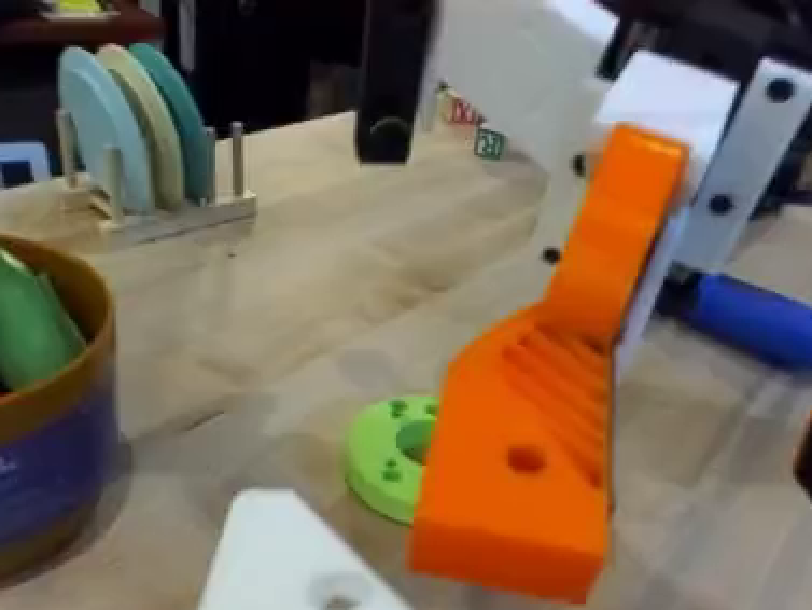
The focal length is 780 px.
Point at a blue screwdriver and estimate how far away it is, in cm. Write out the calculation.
Position in the image: (746, 315)
Opposite edges: (755, 356), (778, 295)
Apparent size = √((778 - 755)² + (356 - 295)²) = 65 px
True size ≈ 4.5 cm
Depth = focal length · true size / apparent size = 780 · 4.5 / 65 = 54.0 cm
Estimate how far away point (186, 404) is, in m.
0.434
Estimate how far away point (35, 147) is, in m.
1.426
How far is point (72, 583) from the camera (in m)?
0.329
